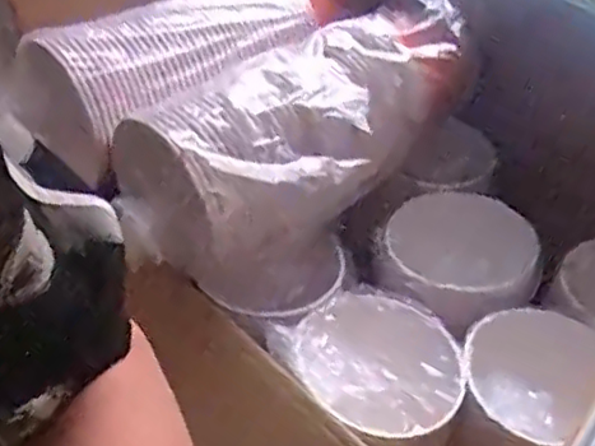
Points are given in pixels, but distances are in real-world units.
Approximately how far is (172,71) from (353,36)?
7.64 inches

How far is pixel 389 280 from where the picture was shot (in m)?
0.863

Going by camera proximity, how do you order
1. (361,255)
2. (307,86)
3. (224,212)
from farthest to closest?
(361,255) → (307,86) → (224,212)

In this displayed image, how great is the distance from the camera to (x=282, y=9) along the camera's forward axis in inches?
34.49

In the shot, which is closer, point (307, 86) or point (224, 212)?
point (224, 212)

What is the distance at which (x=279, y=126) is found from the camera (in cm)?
75.2

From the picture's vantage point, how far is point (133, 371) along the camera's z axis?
364mm

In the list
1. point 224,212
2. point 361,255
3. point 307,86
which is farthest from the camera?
point 361,255

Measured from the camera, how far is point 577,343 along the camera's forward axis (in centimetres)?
80.9

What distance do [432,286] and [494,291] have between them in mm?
64

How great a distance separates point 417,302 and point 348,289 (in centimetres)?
7.8

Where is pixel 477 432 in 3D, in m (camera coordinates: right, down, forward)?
(0.160, 0.188, 0.716)

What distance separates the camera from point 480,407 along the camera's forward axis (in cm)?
73.5

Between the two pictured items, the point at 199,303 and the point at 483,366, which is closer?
the point at 199,303

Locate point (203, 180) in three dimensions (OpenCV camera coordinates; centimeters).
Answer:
(-8.3, -3.8, 70.1)

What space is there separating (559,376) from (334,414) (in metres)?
0.252

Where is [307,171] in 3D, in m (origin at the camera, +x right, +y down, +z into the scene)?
(0.009, -0.048, 0.747)

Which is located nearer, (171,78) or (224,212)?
(224,212)

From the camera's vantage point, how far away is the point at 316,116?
771 millimetres

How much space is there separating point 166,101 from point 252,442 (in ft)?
1.068

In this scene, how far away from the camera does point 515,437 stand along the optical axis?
714mm

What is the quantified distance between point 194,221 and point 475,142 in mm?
515

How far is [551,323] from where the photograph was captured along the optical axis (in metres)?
0.813
